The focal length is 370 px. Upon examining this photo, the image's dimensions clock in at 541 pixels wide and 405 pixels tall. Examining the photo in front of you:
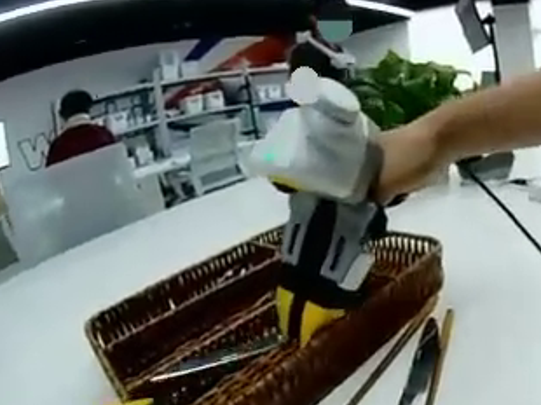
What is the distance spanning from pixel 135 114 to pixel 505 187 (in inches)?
174.57

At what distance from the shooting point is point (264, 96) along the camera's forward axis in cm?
484.5

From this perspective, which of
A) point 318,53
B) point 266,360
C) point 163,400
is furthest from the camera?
point 318,53

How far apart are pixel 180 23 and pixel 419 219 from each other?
472.3 cm

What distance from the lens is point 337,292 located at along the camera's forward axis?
272mm

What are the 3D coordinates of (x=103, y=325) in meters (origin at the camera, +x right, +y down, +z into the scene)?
(-0.199, 0.131, 0.378)

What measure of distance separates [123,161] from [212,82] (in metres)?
3.821

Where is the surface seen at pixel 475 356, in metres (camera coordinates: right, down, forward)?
(0.166, 0.127, 0.251)

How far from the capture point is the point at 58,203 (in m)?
1.023

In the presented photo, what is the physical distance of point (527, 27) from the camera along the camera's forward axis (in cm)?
381.5

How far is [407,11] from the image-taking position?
489.7 centimetres

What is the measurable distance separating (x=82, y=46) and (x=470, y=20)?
164.23 inches

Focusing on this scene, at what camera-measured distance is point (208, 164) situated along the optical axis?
2.793 m

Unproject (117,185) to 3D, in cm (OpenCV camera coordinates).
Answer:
(-50.1, -6.4, 113.1)

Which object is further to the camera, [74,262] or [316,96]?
[74,262]

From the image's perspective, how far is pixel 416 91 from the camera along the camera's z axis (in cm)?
68.6

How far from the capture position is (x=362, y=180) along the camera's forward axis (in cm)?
25.1

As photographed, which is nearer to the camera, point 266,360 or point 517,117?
point 517,117

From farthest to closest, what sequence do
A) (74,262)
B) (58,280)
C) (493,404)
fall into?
(74,262) → (58,280) → (493,404)

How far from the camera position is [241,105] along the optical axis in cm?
462.1

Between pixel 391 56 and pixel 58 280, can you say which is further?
pixel 391 56

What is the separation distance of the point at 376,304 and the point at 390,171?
113 mm

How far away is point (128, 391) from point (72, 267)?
25.05 inches
